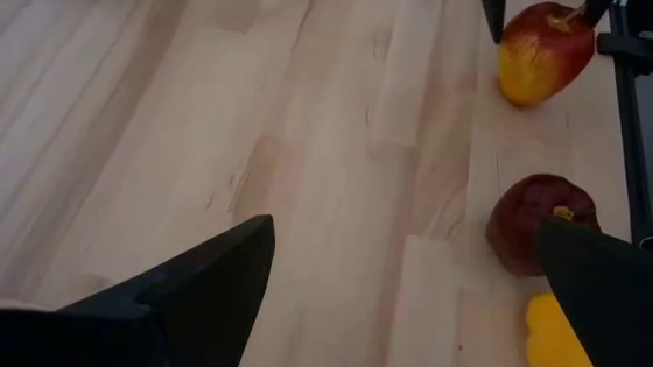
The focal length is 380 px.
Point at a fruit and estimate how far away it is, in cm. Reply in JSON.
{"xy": [545, 49], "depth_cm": 30.6}
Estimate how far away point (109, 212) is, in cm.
28.9
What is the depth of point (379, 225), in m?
0.31
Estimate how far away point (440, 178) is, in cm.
32.9
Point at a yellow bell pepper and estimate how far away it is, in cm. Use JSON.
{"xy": [555, 353], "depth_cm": 22.8}
